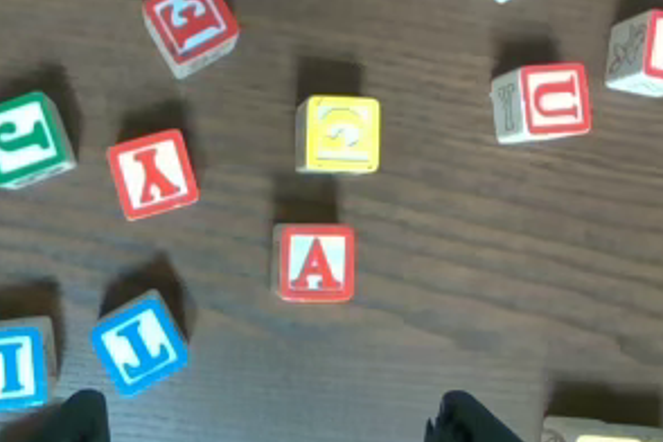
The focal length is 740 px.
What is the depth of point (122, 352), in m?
0.286
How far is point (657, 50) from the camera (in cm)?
31.9
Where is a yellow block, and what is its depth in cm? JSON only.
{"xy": [341, 118], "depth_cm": 30.1}
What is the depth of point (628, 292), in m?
0.345
